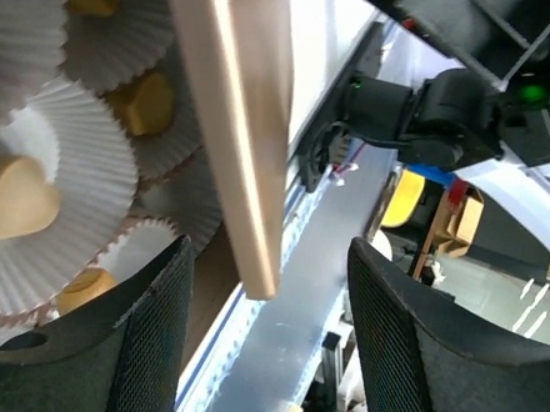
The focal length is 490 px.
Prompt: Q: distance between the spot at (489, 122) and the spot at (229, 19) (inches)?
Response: Best guess: 13.6 inches.

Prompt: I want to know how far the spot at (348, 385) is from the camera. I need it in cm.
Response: 121.7 centimeters.

